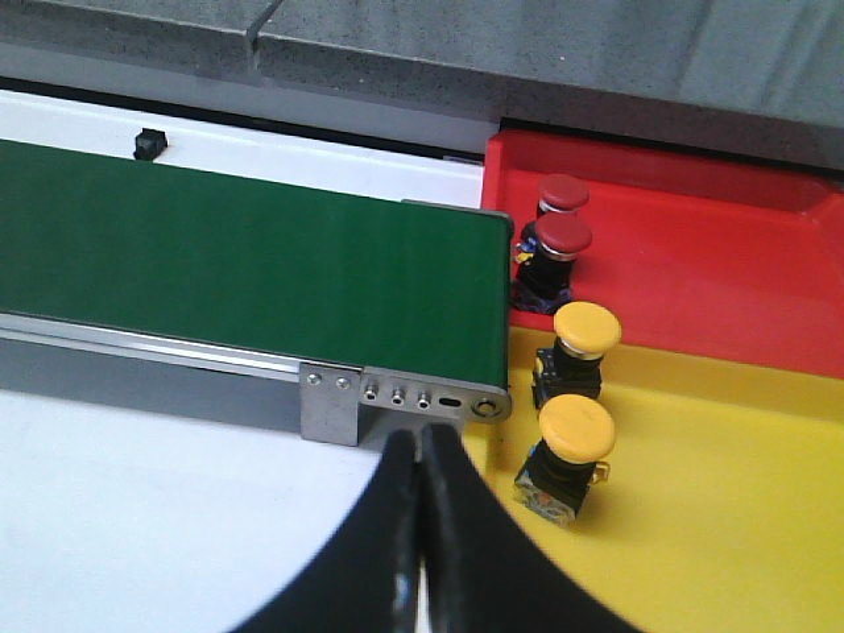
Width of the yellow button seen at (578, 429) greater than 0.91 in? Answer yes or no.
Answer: Yes
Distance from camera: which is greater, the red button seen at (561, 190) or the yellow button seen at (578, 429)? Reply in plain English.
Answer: The farther one is the red button.
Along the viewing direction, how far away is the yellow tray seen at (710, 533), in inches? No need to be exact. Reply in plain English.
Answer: Close to 14 in.
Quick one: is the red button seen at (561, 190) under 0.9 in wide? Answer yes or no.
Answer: No
